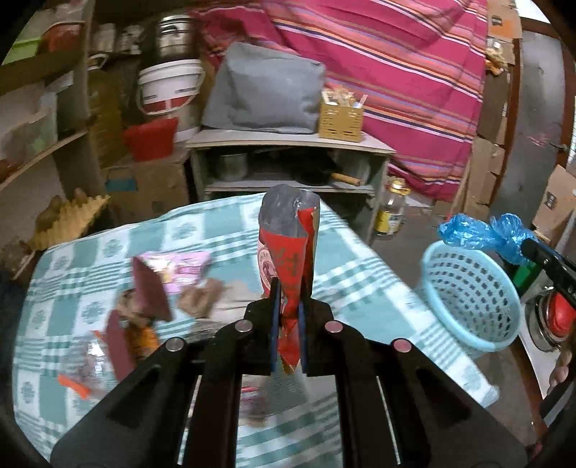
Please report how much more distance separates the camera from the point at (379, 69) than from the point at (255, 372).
The extra depth of the point at (379, 69) over the point at (255, 372) is 765 mm.

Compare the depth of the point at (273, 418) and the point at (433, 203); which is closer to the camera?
In the comparison between the point at (273, 418) and the point at (433, 203), the closer to the camera is the point at (273, 418).

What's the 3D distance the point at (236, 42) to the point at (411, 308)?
A string stretched from the point at (236, 42) to the point at (411, 308) would measure 989 mm.

